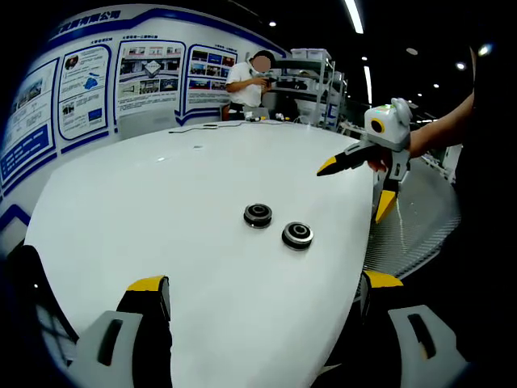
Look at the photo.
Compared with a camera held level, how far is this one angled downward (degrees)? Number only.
30

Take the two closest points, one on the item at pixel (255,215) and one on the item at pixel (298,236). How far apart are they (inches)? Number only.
1.1

